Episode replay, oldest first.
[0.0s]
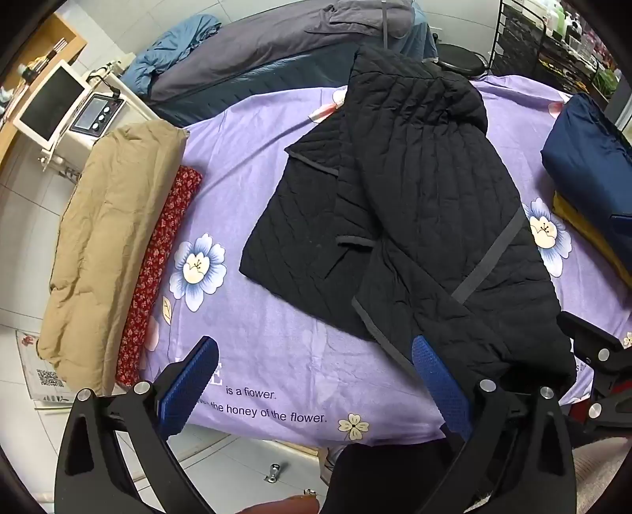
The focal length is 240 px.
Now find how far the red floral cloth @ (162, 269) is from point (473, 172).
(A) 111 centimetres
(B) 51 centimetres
(B) 51 centimetres
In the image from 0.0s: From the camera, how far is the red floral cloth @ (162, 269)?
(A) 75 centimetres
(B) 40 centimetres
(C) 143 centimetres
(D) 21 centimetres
(B) 40 centimetres
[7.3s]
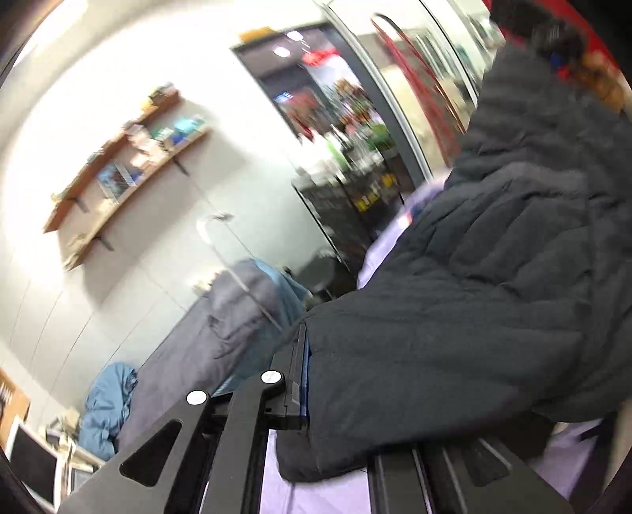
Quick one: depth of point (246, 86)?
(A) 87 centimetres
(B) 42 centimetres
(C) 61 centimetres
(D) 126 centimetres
(D) 126 centimetres
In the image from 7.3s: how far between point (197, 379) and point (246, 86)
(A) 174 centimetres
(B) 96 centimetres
(A) 174 centimetres
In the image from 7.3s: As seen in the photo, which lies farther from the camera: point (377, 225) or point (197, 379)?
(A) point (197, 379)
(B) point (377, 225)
(B) point (377, 225)
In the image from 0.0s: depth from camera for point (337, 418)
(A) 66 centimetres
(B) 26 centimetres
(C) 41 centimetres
(B) 26 centimetres
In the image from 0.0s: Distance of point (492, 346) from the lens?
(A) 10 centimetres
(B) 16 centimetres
(B) 16 centimetres
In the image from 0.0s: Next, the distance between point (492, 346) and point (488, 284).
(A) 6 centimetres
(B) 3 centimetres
(A) 6 centimetres
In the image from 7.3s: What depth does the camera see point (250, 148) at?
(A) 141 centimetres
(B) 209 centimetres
(A) 141 centimetres
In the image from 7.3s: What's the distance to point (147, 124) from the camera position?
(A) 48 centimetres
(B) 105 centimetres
(B) 105 centimetres
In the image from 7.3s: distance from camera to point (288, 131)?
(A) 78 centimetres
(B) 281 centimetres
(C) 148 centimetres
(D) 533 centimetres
(C) 148 centimetres
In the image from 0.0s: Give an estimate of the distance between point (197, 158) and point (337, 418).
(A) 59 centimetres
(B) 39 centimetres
(A) 59 centimetres
